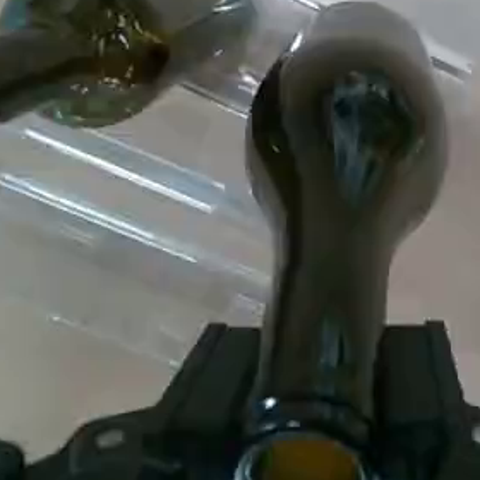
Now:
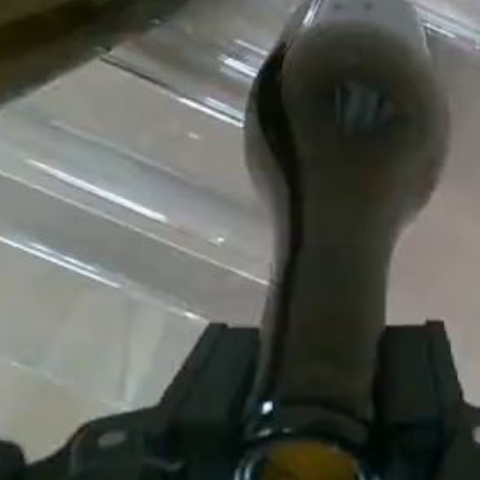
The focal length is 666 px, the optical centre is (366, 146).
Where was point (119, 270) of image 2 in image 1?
[152, 274]
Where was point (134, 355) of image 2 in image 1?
[161, 354]
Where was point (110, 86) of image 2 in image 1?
[156, 111]
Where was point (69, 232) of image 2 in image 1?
[109, 241]
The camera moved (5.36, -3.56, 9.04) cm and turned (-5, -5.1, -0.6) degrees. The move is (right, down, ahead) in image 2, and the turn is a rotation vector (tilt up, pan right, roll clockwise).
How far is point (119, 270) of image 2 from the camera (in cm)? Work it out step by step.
Match in image 1: (152, 274)
Lens distortion: small
Corrected for the turn = (152, 274) rotated by (5, 5.1, 0.6) degrees = (217, 210)
Parallax in x = 217 - 119 = 98 px
Pixels from centre = 217 - 366 = -149 px
Depth = (focal length * move right - pixels from centre * move ahead) / parallax = (666 * 5.36 - (-149) * 9.04) / 98 = (3569.76 - (-1346.96)) / 98 = 4916.72 / 98 = 50.2 cm
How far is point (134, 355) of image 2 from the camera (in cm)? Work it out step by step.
Match in image 1: (161, 354)
Lens distortion: small
Corrected for the turn = (161, 354) rotated by (5, 5.1, 0.6) degrees = (226, 286)
Parallax in x = 226 - 134 = 92 px
Pixels from centre = 226 - 366 = -140 px
Depth = (focal length * move right - pixels from centre * move ahead) / parallax = (666 * 5.36 - (-140) * 9.04) / 92 = (3569.76 - (-1265.6)) / 92 = 4835.36 / 92 = 52.6 cm
